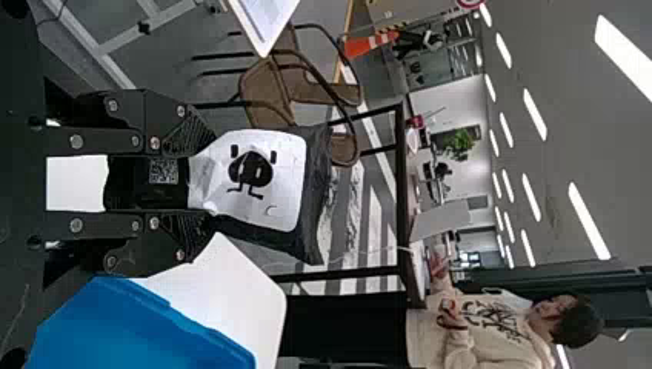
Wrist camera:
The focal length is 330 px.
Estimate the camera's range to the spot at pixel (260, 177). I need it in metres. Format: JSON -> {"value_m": 0.16}
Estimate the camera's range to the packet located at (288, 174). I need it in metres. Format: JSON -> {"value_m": 0.17}
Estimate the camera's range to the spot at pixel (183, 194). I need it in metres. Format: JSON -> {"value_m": 0.15}
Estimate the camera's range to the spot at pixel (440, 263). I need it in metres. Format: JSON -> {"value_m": 1.63}
